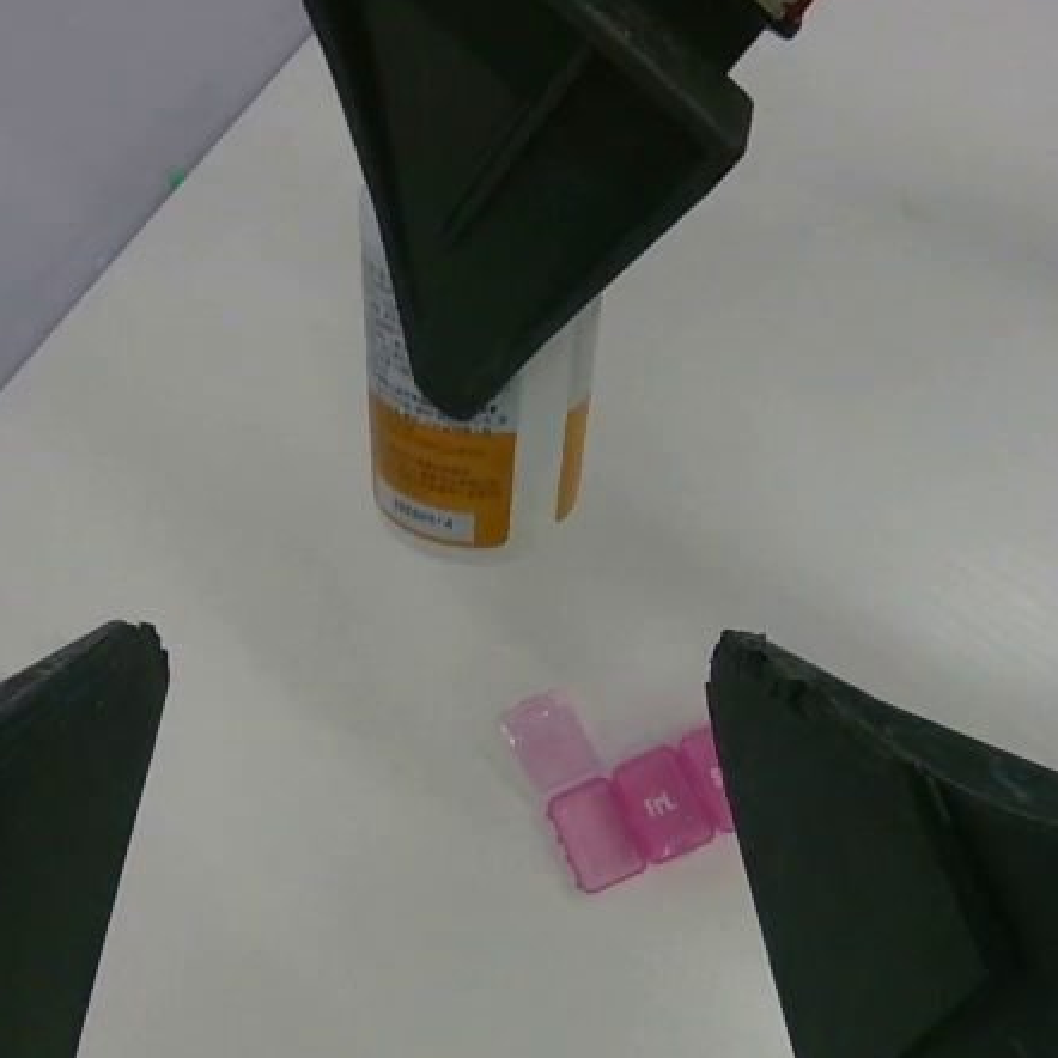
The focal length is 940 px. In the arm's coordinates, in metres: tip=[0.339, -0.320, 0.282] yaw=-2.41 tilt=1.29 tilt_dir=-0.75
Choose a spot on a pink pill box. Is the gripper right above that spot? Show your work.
Pink pill box: pixel (661, 805)
Where the gripper would land: (623, 814)
Error right in the image ≈ 0.015 m
Error up in the image ≈ 0.003 m
Image right, in the arm's axes = (cos(yaw), sin(yaw)) = (cos(-2.41), sin(-2.41)) = (-0.744, -0.668)
Image up, in the arm's axes = (-sin(yaw), cos(yaw)) = (0.668, -0.744)
Move = error right × image right + error up × image up = 0.015 × (-0.744, -0.668) + 0.003 × (0.668, -0.744) = (-0.009, -0.012) m
Target = tip + move = (0.339, -0.320) + (-0.009, -0.012) = (0.330, -0.332) m
Length of the move = √((-0.009)² + (-0.012)²) = 0.015 m
Lined up (within 0.02 m)? 0.015 < 0.02, so yes
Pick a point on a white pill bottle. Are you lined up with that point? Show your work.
White pill bottle: pixel (477, 487)
Where the gripper would land: (623, 814)
Error right in the image ≈ -0.002 m
Error up in the image ≈ 0.047 m
Image right, in the arm's axes = (cos(yaw), sin(yaw)) = (cos(-2.41), sin(-2.41)) = (-0.744, -0.668)
Image up, in the arm's axes = (-sin(yaw), cos(yaw)) = (0.668, -0.744)
Move = error right × image right + error up × image up = -0.002 × (-0.744, -0.668) + 0.047 × (0.668, -0.744) = (0.033, -0.034) m
Target = tip + move = (0.339, -0.320) + (0.033, -0.034) = (0.372, -0.354) m
Length of the move = √(0.033² + (-0.034)²) = 0.047 m
Lined up (within 0.02 m)? 0.047 ≥ 0.02, so no
